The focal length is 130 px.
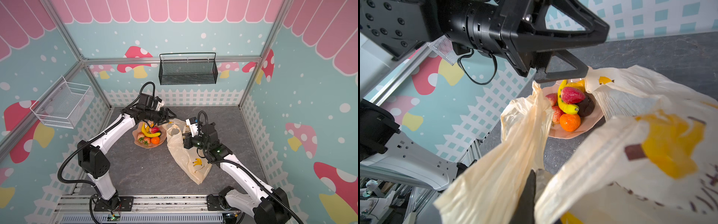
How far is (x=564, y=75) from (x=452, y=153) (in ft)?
2.48

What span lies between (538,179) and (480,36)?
0.504ft

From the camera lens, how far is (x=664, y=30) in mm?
404

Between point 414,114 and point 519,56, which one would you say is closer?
point 519,56

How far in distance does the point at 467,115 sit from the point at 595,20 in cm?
71.1

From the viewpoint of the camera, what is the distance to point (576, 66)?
0.17 meters

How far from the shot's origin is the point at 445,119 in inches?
24.34

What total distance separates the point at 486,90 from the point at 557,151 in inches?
19.81

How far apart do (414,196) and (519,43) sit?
114.8cm

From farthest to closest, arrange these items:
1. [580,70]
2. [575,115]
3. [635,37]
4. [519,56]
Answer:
[635,37], [575,115], [580,70], [519,56]

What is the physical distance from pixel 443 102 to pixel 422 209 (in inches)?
21.20

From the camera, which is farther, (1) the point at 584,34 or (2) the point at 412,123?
(2) the point at 412,123

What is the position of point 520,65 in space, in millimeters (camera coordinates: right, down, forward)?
(-19, -47, 149)

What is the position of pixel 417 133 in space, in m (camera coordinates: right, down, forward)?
(-0.545, 0.115, 0.572)

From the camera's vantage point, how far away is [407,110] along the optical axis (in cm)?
53.2

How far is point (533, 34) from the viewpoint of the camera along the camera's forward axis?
0.340 feet

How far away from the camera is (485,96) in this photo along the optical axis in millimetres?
696

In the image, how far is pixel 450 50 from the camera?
19.24 inches

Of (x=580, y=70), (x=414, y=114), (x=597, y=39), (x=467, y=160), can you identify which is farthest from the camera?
(x=467, y=160)

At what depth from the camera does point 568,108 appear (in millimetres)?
332

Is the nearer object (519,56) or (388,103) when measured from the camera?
(519,56)

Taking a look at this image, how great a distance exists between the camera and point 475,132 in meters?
0.72

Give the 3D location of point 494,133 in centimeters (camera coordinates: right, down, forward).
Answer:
(-21.7, 12.9, 65.3)
